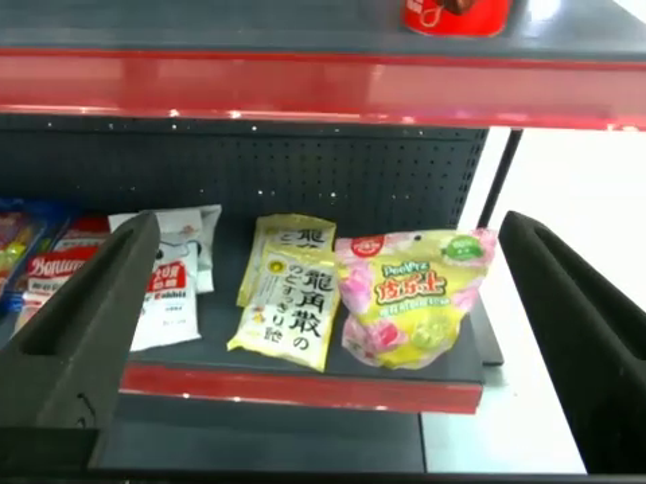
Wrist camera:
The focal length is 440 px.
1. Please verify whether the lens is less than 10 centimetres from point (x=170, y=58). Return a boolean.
False
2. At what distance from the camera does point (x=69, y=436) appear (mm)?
The distance from the camera to point (x=69, y=436) is 61 millimetres.
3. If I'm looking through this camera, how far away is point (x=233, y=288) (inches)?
The camera is separated from point (x=233, y=288) by 26.5 inches.
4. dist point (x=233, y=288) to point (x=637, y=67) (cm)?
The vector from point (x=233, y=288) to point (x=637, y=67) has a length of 54.2 centimetres.
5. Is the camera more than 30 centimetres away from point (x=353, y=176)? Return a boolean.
True
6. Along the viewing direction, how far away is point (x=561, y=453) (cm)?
The depth of point (x=561, y=453) is 109.9 centimetres.
